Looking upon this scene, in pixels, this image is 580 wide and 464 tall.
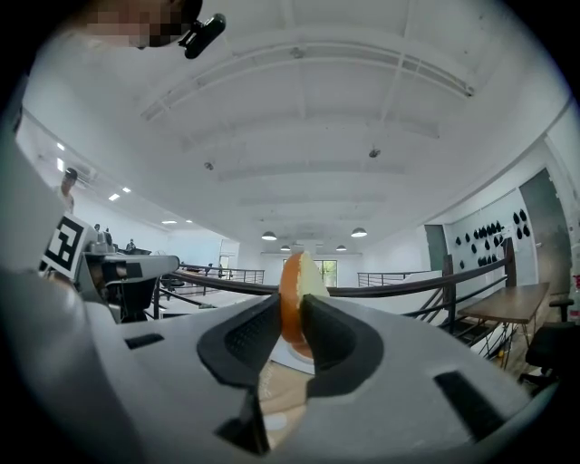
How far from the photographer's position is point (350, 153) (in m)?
2.826

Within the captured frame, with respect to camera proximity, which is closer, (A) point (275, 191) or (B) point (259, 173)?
(B) point (259, 173)

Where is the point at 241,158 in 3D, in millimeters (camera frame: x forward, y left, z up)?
(3100, 1248, 1772)

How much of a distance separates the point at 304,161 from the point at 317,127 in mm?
1075

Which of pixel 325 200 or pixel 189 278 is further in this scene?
pixel 325 200

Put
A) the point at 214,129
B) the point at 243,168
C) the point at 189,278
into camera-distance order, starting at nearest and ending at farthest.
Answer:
the point at 189,278 < the point at 214,129 < the point at 243,168

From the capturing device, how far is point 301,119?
2.116 m

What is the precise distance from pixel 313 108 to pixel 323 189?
251.7 cm

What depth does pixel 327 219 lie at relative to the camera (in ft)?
19.568

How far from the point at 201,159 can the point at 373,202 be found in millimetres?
5618

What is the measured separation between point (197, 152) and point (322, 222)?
212.19 inches

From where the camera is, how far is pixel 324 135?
2448 mm

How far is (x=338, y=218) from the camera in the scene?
5880mm

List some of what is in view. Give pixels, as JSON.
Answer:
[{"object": "brown crust", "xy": [294, 298]}]

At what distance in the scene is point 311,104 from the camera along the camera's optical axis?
6.008 feet

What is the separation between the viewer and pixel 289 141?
8.760 ft

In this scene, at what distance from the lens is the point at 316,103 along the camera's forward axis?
180.7 centimetres

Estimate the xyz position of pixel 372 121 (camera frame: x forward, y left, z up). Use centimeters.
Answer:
(194.3, -152.6, 200.0)
